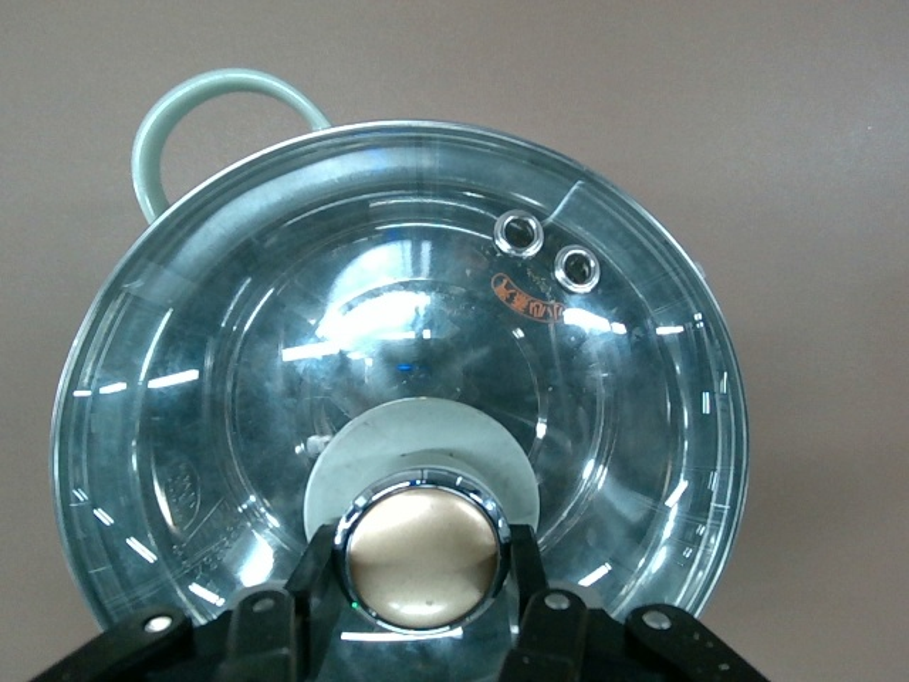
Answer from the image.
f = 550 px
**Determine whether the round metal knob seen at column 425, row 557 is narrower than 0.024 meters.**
No

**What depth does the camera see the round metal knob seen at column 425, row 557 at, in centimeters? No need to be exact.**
Roughly 14 centimeters.

